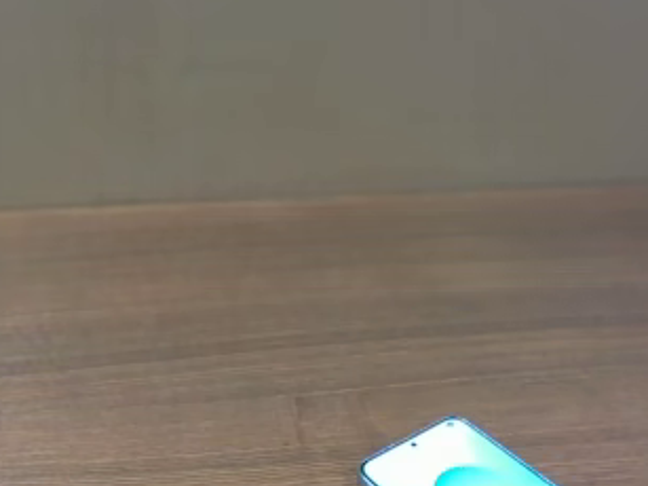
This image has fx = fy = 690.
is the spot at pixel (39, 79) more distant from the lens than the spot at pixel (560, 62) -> No.
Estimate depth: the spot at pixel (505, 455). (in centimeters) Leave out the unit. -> 34.3
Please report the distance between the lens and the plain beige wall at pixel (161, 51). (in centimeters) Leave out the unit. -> 55.5
